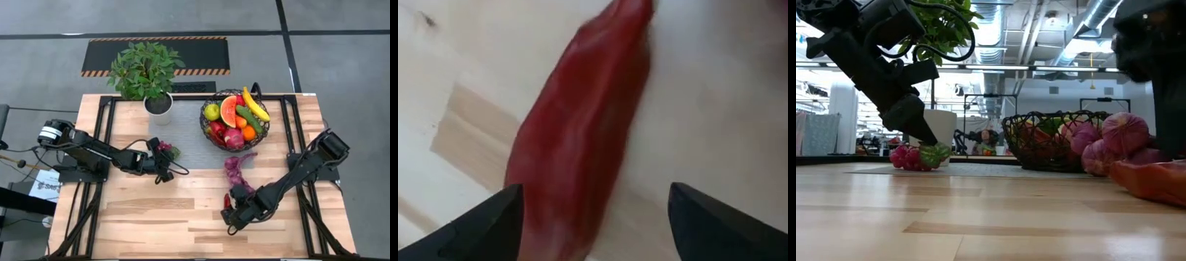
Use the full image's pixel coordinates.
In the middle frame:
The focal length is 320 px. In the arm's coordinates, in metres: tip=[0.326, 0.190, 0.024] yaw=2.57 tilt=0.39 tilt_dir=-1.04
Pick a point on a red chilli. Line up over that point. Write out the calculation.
Red chilli: pixel (579, 150)
Where the gripper would land: (607, 182)
Gap right in the picture ≈ -0.009 m
Gap up in the picture ≈ 0.013 m
Picture right, in the arm's axes = (cos(yaw), sin(yaw)) = (cos(2.57), sin(2.57)) = (-0.841, 0.541)
Picture up, in the arm's axes = (-sin(yaw), cos(yaw)) = (-0.541, -0.841)
Move = gap right * picture right + gap up * picture up = -0.009 * (-0.841, 0.541) + 0.013 * (-0.541, -0.841) = (0.001, -0.016) m
New position = tip + move = (0.326, 0.190) + (0.001, -0.016) = (0.327, 0.174) m
Length of the move = sqrt(0.001^2 + (-0.016)^2) = 0.016 m
Lined up to begin with (within 0.02 m)? 0.016 < 0.02, so yes
